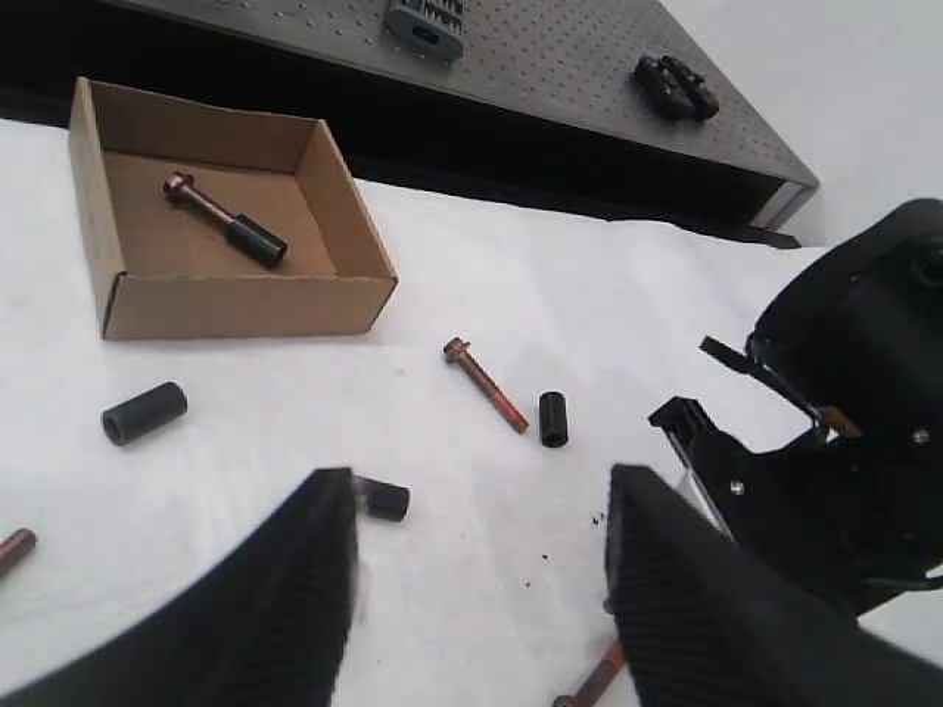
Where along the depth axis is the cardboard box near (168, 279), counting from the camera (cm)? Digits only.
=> 34.2
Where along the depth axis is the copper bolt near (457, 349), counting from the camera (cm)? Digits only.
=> 46.0
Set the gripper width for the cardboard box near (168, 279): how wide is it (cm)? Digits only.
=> 15.3
